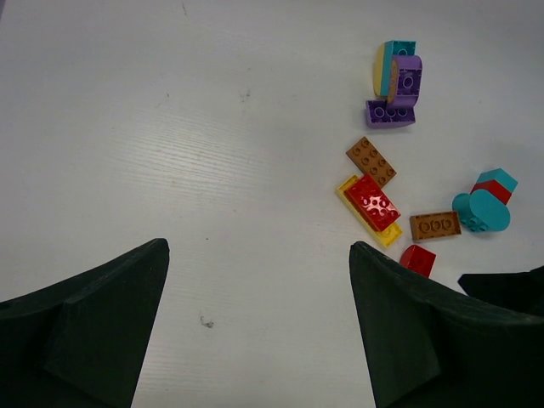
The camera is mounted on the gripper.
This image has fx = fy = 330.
If the teal lego at pixel (497, 174) and the red lego at pixel (367, 197) traded places, would the teal lego at pixel (497, 174) then be on the left or right of the red lego at pixel (367, 197) in the photo?

left

Suppose the teal lego at pixel (497, 174) gets towed away from the red lego at pixel (367, 197). Which side of the teal lego at pixel (497, 174) is at the back, left or right?

left

